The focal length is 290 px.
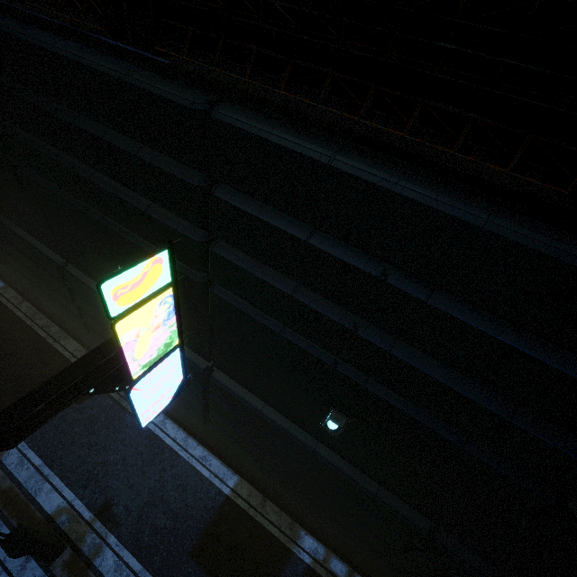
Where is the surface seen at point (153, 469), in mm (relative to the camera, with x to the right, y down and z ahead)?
(-4960, 6652, 10617)

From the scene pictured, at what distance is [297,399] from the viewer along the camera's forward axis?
605 cm

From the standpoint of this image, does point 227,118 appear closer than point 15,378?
Yes

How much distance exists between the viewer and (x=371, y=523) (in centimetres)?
684

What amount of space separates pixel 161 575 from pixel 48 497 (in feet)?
14.9

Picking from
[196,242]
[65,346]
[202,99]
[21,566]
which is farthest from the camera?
[65,346]

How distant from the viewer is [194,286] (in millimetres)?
5434

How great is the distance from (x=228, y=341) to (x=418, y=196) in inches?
191

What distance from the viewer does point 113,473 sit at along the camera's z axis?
1030 centimetres

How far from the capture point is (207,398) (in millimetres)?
8820

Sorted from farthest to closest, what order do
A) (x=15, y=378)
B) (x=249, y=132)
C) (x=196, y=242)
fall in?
(x=15, y=378)
(x=196, y=242)
(x=249, y=132)

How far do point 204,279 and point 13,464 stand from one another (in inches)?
439

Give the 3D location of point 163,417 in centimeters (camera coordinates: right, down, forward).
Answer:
(-516, 535, 1193)

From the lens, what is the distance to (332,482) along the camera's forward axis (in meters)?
6.98

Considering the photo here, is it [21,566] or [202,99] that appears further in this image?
[21,566]

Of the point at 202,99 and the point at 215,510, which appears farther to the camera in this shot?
the point at 215,510

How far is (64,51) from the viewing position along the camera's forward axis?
4.05 m

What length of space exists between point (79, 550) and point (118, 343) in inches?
352

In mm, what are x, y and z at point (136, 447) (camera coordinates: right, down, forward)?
(-5792, 6067, 11000)

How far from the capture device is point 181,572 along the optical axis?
350 inches

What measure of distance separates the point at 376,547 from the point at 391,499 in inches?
104

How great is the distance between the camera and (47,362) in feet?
41.5

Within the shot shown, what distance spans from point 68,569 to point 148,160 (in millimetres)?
11828
